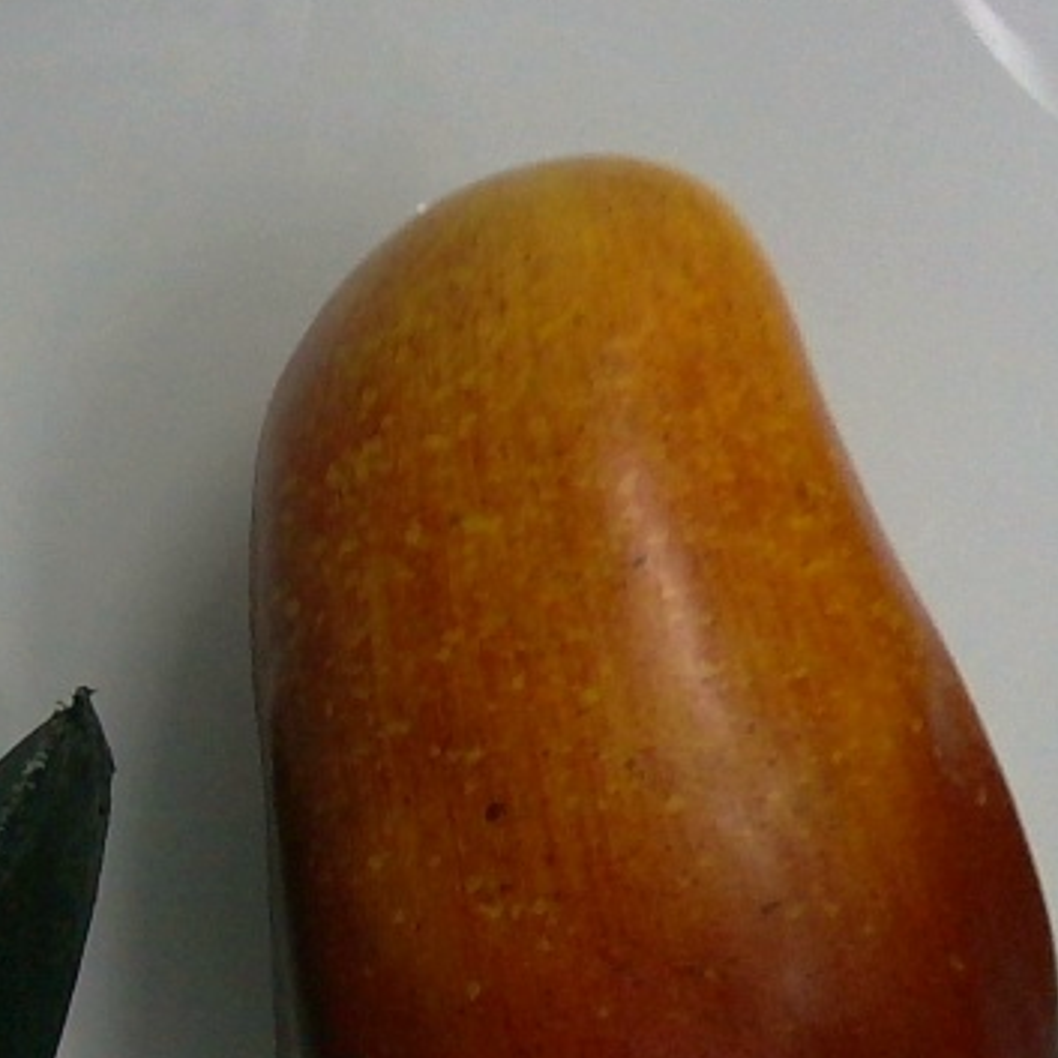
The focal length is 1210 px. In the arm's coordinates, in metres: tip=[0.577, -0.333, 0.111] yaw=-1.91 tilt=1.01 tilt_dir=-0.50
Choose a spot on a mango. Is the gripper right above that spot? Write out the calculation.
Mango: at (630, 732)
Going straight down, the gripper lands at: (595, 759)
Gap right in the image ~ -0.005 m (as if seen from straight overhead; perspective puts the point's pixel right of the landing spot)
Gap up in the image ~ -0.004 m
Image right, in the arm's axes = (cos(yaw), sin(yaw)) = (cos(-1.91), sin(-1.91)) = (-0.333, -0.943)
Image up, in the arm's axes = (-sin(yaw), cos(yaw)) = (0.943, -0.333)
Move = gap right * image right + gap up * image up = -0.005 * (-0.333, -0.943) + (-0.004) * (0.943, -0.333) = (-0.002, 0.006) m
Target = tip + move = (0.577, -0.333) + (-0.002, 0.006) = (0.575, -0.327) m
Length of the move = sqrt((-0.002)**2 + 0.006**2) = 0.006 m
Lined up (within 0.02 m)? 0.006 < 0.02, so yes
